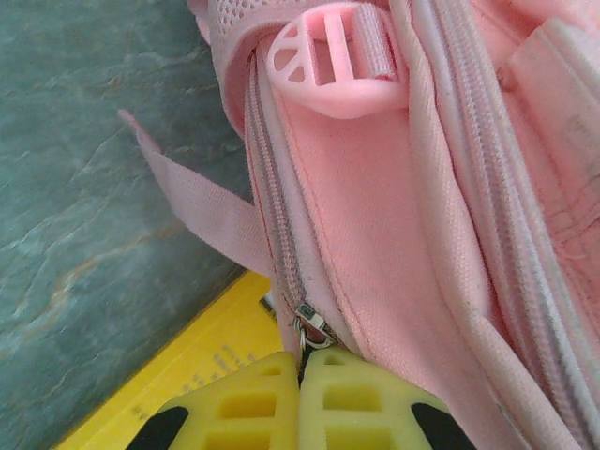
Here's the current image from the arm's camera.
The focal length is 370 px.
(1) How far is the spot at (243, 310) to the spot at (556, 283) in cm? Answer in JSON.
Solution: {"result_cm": 16.2}
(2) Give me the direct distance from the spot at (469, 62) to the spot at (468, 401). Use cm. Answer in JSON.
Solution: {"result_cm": 8.4}
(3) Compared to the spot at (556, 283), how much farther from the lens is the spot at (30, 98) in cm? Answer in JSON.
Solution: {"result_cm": 10.4}
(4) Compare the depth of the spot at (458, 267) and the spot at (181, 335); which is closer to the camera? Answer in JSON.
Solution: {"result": "spot at (458, 267)"}
